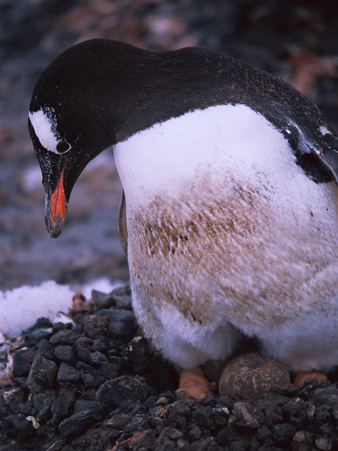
the dark gray pebble at <123, 391> distance to camera	579 mm.
pixel <33, 383> depth value	611 mm.
deeper object, pixel <204, 196> vs pixel <47, 314>	Pixel <47, 314>.
pixel <58, 153> depth estimate	592 mm.
